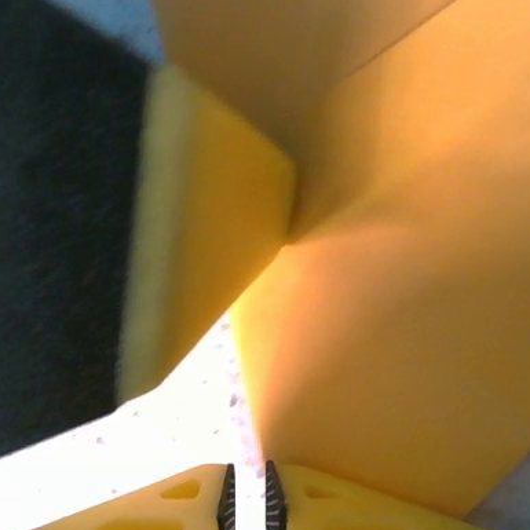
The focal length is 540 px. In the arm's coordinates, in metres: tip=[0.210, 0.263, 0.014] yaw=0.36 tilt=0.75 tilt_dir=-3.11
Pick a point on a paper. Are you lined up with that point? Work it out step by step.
Paper: at (463, 271)
Where the gripper would land if lowered straight down: (278, 472)
Gap right in the image ≈ 0.030 m
Gap up in the image ≈ 0.041 m
Image right, in the arm's axes = (cos(yaw), sin(yaw)) = (cos(0.36), sin(0.36)) = (0.936, 0.352)
Image up, in the arm's axes = (-sin(yaw), cos(yaw)) = (-0.352, 0.936)
Move = gap right × image right + gap up × image up = 0.030 × (0.936, 0.352) + 0.041 × (-0.352, 0.936) = (0.014, 0.049) m
Target = tip + move = (0.210, 0.263) + (0.014, 0.049) = (0.224, 0.312) m
Length of the move = √(0.014² + 0.049²) = 0.051 m
Lined up (within 0.02 m)? 0.051 ≥ 0.02, so no
